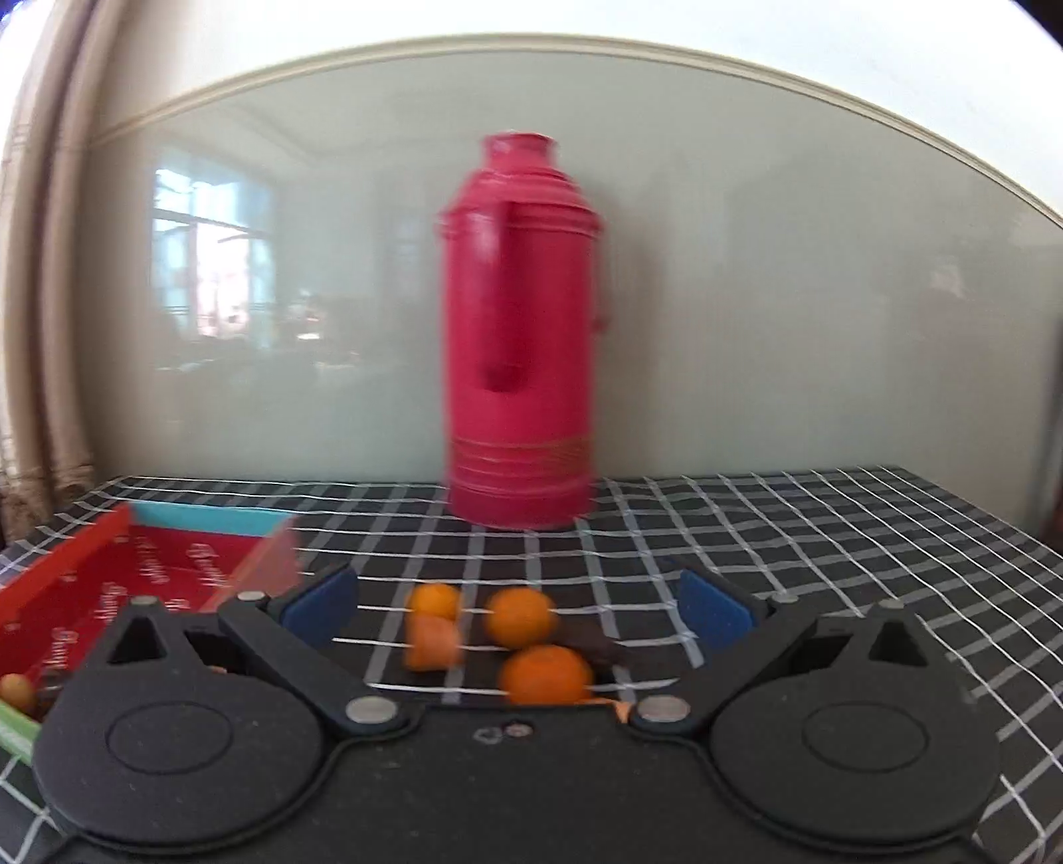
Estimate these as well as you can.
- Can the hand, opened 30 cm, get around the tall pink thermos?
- Yep
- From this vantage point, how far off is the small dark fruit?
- About 23.6 cm
